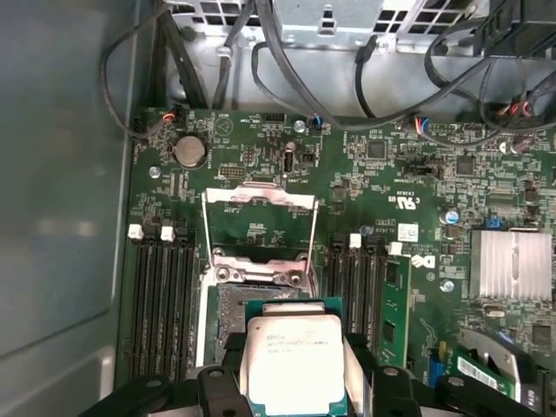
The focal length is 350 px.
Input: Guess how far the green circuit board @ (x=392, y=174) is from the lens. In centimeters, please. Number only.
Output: 22.6
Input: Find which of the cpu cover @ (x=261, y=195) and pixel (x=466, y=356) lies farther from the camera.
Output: cpu cover @ (x=261, y=195)
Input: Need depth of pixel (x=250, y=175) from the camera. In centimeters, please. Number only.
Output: 22.8
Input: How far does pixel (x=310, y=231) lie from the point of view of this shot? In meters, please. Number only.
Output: 0.227
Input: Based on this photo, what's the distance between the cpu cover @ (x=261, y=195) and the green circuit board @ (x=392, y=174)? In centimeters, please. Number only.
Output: 8.7
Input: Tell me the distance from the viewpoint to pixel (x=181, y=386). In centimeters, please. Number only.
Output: 10.8
